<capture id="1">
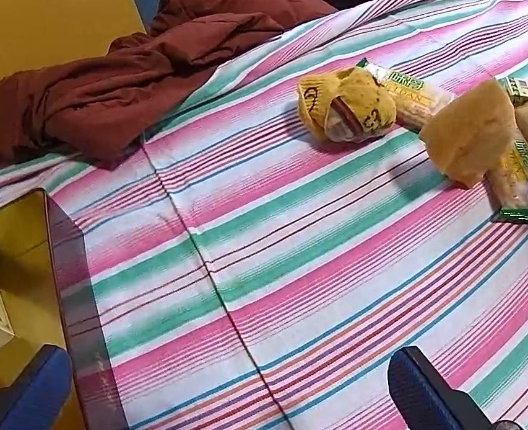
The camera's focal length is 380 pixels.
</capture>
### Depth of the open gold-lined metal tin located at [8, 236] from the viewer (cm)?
24.1 cm

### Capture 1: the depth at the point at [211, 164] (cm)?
29.8 cm

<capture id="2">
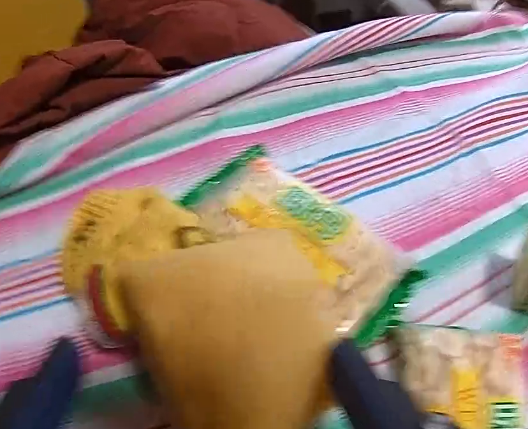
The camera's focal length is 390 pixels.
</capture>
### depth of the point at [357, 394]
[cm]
8.7 cm

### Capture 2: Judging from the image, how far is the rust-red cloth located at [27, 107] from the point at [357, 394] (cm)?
24.5 cm

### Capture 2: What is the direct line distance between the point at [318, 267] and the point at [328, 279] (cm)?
0.6 cm

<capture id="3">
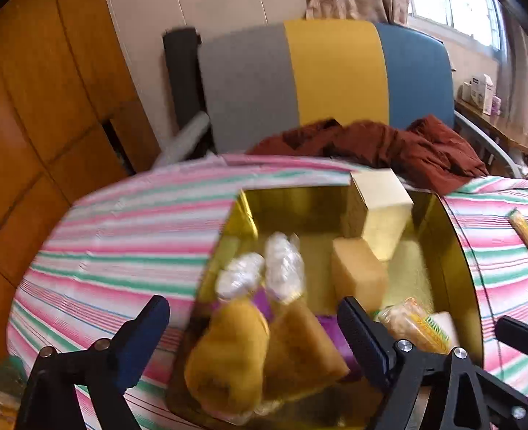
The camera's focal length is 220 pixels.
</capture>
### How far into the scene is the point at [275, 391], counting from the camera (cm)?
12.1 cm

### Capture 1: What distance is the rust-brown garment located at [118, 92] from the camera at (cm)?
32.2 cm

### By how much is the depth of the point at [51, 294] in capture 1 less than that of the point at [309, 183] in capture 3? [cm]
12.6 cm

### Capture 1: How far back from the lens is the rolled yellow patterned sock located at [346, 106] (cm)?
26.8 cm

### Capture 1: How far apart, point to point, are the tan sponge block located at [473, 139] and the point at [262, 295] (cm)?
17.3 cm

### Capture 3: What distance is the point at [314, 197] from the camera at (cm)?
28.8 cm

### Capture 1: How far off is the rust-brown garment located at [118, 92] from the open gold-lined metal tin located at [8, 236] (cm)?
16.5 cm

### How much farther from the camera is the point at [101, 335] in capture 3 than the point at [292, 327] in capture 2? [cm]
11.6 cm

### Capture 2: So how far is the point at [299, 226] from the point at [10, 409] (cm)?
12.7 cm

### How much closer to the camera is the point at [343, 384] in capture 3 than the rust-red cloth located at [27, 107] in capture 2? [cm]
6.1 cm

